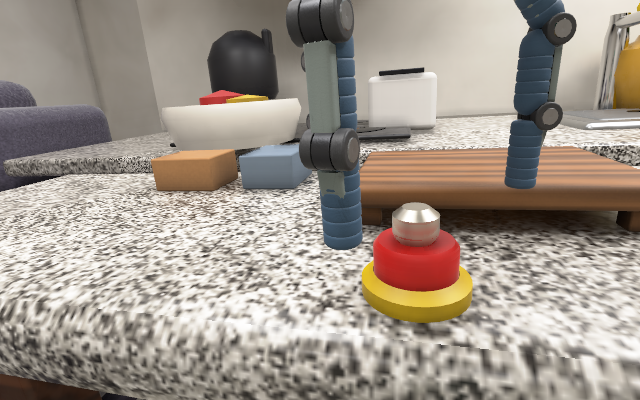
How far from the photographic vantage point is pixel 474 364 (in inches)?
6.83

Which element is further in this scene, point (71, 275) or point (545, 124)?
point (71, 275)

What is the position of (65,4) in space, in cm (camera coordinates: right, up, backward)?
(-169.6, 130.3, -230.6)

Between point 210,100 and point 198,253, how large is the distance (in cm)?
80.4

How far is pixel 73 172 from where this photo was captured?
1152mm

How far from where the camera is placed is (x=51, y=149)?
143.4 cm

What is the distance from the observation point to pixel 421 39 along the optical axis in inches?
61.35

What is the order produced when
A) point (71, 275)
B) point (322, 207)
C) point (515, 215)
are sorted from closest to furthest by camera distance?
1. point (322, 207)
2. point (71, 275)
3. point (515, 215)

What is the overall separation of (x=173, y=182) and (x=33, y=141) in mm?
1259

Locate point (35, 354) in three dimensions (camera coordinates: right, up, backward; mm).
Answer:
(-200, -109, -244)

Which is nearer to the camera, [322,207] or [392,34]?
[322,207]

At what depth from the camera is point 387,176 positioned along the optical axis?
347 mm

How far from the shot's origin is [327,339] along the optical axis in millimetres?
194

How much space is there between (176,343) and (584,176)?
0.345 m

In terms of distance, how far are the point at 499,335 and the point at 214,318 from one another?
163 mm

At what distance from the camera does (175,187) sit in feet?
1.709

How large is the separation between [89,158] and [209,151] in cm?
81.2

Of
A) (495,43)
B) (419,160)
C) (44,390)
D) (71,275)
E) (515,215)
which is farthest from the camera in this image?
(495,43)

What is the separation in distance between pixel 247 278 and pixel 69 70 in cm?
280.9

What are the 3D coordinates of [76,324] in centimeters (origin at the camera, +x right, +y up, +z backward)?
(-16.5, -8.4, -23.4)

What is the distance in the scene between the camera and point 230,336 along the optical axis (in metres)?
0.207

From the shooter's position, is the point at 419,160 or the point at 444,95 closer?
the point at 419,160

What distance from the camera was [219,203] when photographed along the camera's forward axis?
446 millimetres
